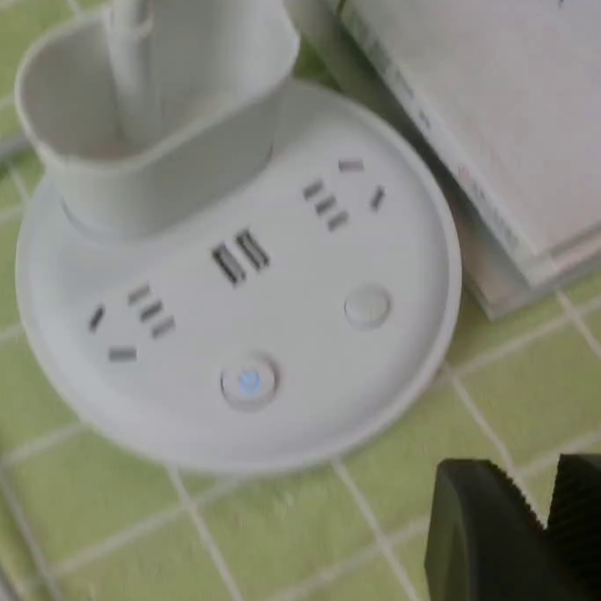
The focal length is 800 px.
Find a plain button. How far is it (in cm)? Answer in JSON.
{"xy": [366, 305], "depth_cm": 23.3}
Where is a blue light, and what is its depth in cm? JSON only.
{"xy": [251, 382], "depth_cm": 22.6}
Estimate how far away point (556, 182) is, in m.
0.241
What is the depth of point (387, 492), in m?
0.251
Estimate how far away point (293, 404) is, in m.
0.227
